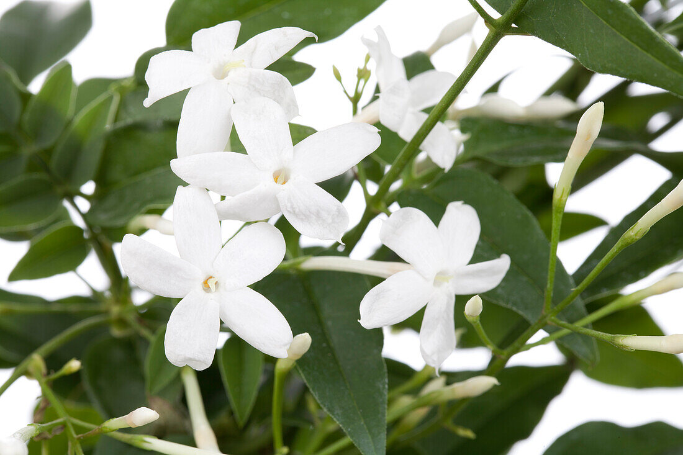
> What's the camera's distance to the five-petaled white flower at <281, 169>, in cm?
Approximately 12.8 cm.
> What's the distance to the green leaf at <507, 240> from the camera position, in cm?
Approximately 16.2 cm.
> Report the depth value at the elongated flower bud at <580, 147>. In cm, please.
Approximately 13.2 cm.
